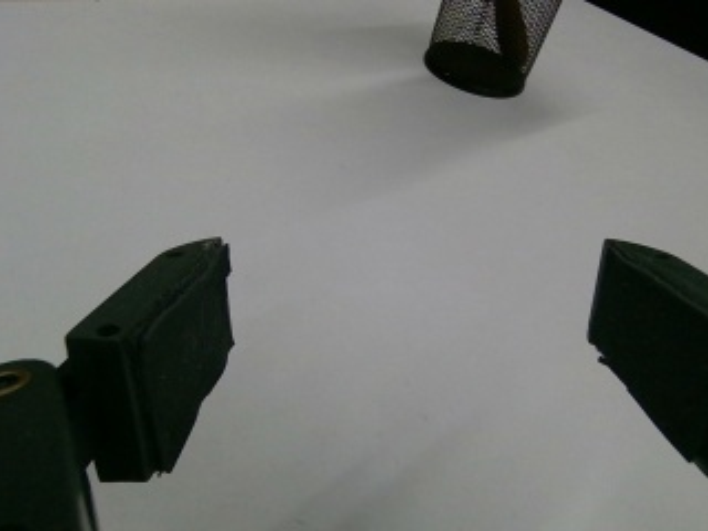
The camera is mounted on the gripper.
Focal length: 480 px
Along the camera's viewing axis, pixel (109, 34) is 31cm out.
Given pixel (673, 116) and pixel (313, 184), the farther one from the lens is pixel (673, 116).
Pixel (600, 337) has a depth from the camera of 10cm.
Looking through the camera, pixel (40, 120) is about 24cm away.
In camera coordinates, pixel (107, 186) has a depth of 21cm.
By my estimate, pixel (589, 372) is 19cm from the camera.
The vector from pixel (600, 337) to pixel (313, 184) has a length of 17cm.
